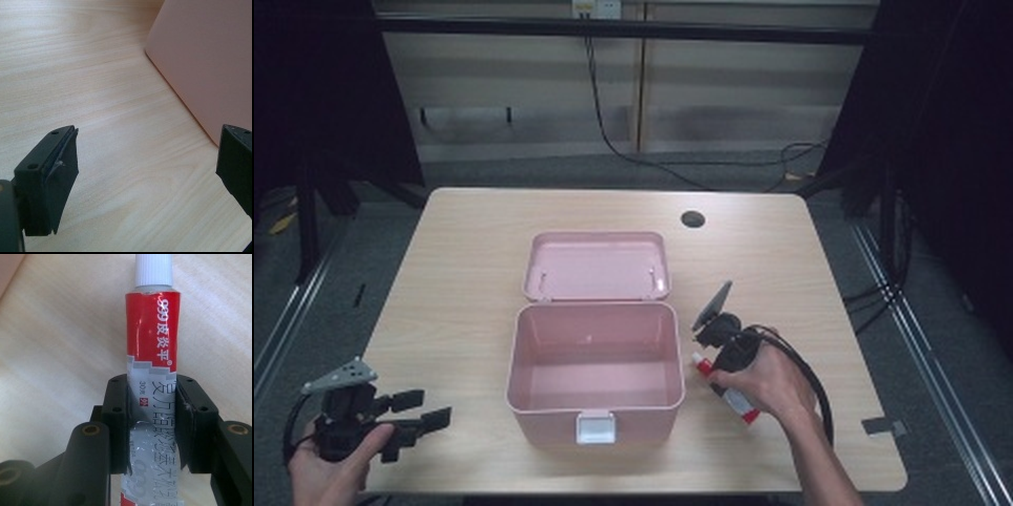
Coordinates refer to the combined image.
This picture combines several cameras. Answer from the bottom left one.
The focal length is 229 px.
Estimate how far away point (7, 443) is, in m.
0.130
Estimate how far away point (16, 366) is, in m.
0.119
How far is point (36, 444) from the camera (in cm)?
13.0
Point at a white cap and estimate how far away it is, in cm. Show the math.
Position in the image: (154, 270)
Edges: (135, 270), (171, 270)
Span in the image = 171 - 135 = 36 px
Physical span ≈ 1.3 cm
Depth = focal length · physical span / span in the image = 229 · 1.3 / 36 = 8.3 cm
